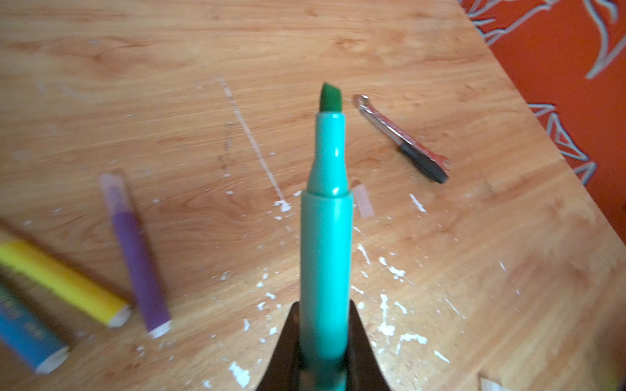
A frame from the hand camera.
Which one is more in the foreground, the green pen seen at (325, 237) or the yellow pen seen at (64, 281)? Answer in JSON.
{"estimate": "green pen"}
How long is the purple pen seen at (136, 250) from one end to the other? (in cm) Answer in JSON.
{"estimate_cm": 13.7}
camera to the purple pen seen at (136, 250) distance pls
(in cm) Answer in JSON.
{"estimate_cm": 18.0}
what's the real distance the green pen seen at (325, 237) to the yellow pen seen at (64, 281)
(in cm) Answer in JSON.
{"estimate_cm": 22.1}
